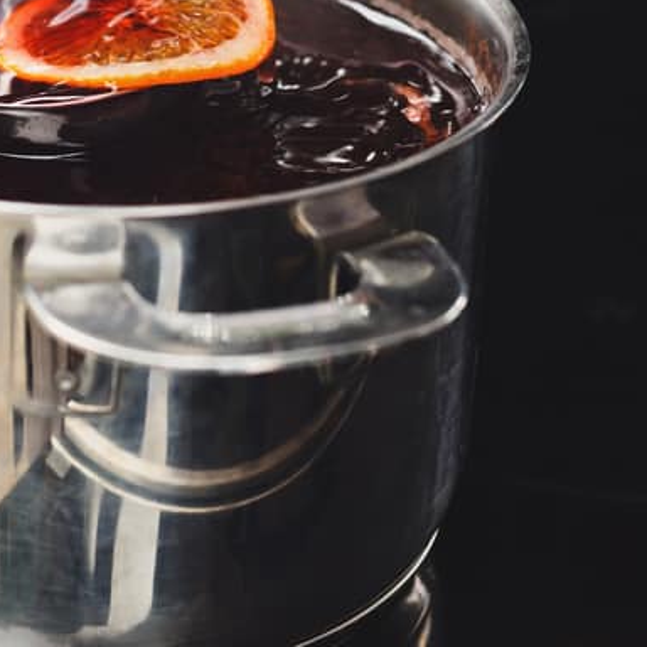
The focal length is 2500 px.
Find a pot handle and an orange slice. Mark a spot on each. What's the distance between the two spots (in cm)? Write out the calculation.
Pot handle: pixel (250, 337), depth: about 55.5 cm
Orange slice: pixel (142, 21), depth: about 70.5 cm
Offset across the image: about 7.8 cm
Depth offset = 70.5 - 55.5 = 15.0 cm
Total distance = sqrt(offset across the image^2 + depth offset^2) = sqrt(7.8^2 + 15.0^2) = 16.9 cm
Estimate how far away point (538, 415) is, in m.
0.757
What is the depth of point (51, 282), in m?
0.563
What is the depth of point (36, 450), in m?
0.584
